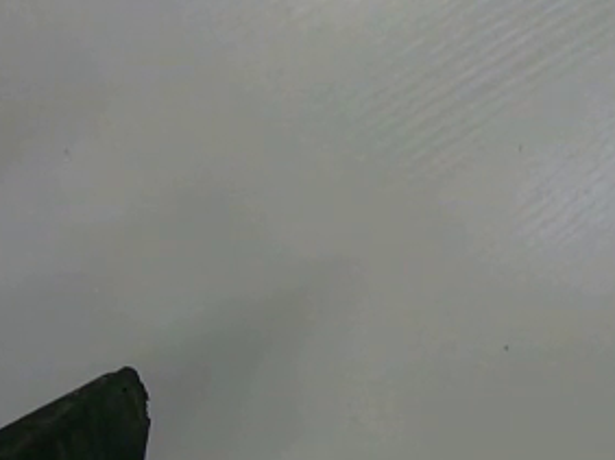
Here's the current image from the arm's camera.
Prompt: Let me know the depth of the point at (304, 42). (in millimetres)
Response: That's 272 mm.

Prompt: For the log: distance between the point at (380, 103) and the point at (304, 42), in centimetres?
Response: It's about 3.1 cm.

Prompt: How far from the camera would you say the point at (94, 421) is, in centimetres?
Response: Approximately 13.0 cm.

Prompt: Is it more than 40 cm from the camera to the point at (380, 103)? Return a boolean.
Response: false

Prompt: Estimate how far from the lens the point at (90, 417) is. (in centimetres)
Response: 12.8 cm or so.

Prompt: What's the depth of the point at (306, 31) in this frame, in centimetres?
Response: 27.1 cm from the camera.

